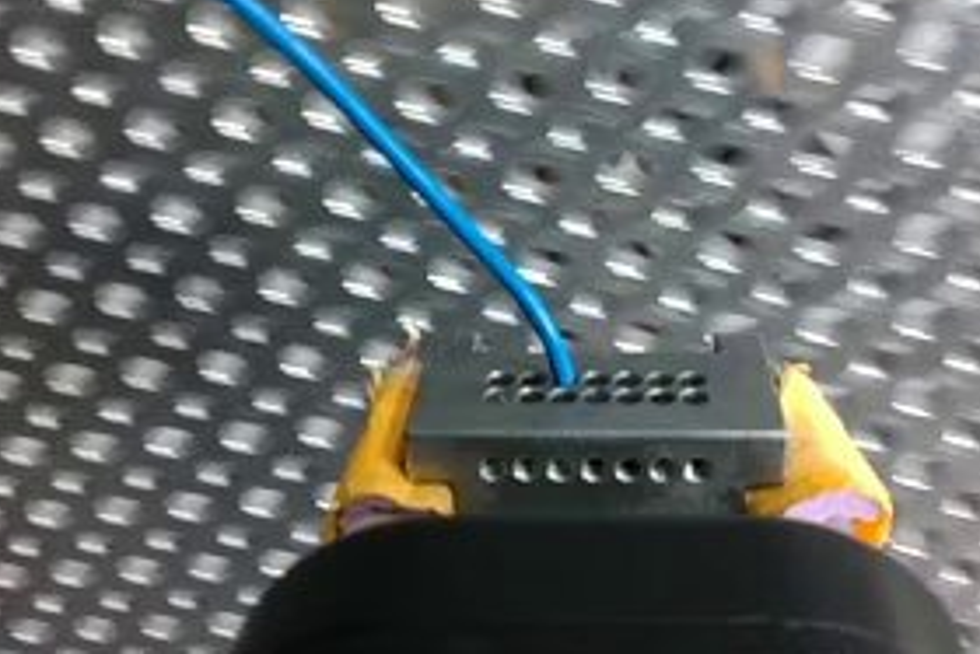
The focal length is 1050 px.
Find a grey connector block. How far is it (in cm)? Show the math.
Pixel: (659, 438)
Edges: (410, 429), (781, 424)
Apparent span = sqrt((781 - 410)**2 + (429 - 424)**2) = 371 px
True span ~ 4.1 cm
Depth = focal length * true span / apparent span = 1050 * 4.1 / 371 = 11.6 cm
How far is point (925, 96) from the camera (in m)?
0.206
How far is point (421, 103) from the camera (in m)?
0.220
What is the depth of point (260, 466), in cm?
26.4
